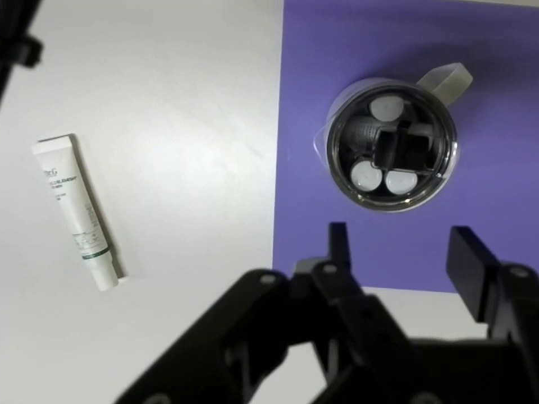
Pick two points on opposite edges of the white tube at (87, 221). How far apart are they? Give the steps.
Real span ≈ 14.2 cm
Edge pixels: (49, 139), (116, 284)
Span in pixels = sqrt((116 - 49)^2 + (284 - 139)^2) = 160 px
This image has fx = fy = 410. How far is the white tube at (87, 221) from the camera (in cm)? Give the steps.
Distance from the camera = focal length * real span / span in pixels = 410 * 14.2 / 160 = 36.4 cm
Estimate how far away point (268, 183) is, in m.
0.375
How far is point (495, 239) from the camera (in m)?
0.392
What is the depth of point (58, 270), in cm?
40.2
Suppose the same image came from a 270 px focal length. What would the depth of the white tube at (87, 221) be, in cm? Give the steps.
Distance from the camera = focal length * real span / span in pixels = 270 * 14.2 / 160 = 24.0 cm
